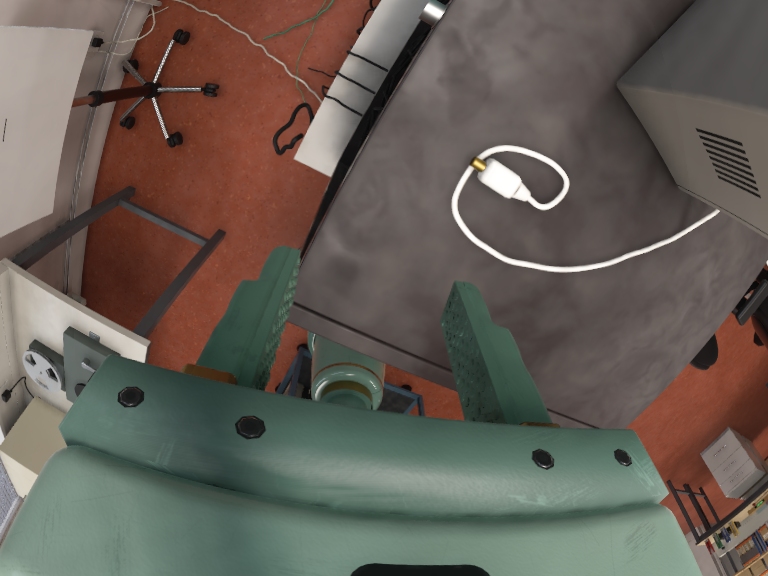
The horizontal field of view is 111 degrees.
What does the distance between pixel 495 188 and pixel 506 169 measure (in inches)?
0.60

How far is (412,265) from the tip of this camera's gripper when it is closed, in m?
0.151

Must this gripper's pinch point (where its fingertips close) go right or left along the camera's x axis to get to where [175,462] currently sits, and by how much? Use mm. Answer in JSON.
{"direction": "left", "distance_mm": 25}

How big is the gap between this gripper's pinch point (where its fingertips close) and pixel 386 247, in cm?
14.3

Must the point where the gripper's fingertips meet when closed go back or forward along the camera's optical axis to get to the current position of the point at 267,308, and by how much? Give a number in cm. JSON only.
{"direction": "back", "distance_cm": 4.6}

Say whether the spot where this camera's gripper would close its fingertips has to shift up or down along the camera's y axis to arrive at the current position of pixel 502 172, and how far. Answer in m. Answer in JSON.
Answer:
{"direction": "up", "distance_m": 0.077}

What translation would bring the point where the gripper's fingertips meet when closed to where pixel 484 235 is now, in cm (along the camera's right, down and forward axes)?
(7.9, -3.9, 13.7)

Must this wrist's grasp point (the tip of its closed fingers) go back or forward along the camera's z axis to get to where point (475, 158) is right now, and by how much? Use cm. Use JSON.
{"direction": "forward", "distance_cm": 9.8}

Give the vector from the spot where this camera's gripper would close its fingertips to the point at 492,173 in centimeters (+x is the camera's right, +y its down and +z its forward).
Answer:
(7.6, -7.6, 9.8)

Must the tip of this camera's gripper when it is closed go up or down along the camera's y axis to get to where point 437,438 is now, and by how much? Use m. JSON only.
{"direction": "down", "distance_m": 0.026}

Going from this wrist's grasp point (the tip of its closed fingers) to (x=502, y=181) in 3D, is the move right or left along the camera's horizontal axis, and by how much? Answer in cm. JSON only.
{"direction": "right", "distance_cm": 8.4}

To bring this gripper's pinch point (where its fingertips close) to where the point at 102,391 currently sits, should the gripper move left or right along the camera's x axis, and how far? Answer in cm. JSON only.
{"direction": "left", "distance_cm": 4.2}

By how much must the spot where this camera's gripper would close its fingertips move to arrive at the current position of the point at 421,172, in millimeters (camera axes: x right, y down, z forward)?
(30, -79, 113)

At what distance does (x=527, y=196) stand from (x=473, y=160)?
47 mm

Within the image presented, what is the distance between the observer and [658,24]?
7.98 inches

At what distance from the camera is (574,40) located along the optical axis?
21.6cm

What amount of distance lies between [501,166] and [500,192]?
0.061 feet

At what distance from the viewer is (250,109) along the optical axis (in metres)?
1.446

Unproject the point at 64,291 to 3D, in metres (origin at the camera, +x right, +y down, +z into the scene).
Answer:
(-1.704, 0.019, 1.637)

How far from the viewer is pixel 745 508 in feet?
7.052
